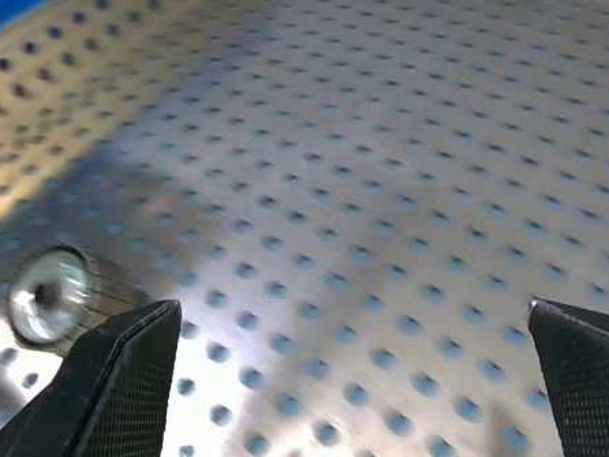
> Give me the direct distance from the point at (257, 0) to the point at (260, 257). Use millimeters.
~186 millimeters
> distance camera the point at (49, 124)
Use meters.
Somewhere near 0.261 meters.
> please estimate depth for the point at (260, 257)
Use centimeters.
About 20.1 centimeters from the camera.
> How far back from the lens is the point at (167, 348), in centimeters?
Around 9.4 centimeters.
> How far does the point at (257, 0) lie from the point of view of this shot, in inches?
12.6 inches or so.
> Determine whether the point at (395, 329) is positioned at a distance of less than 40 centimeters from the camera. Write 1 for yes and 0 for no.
1
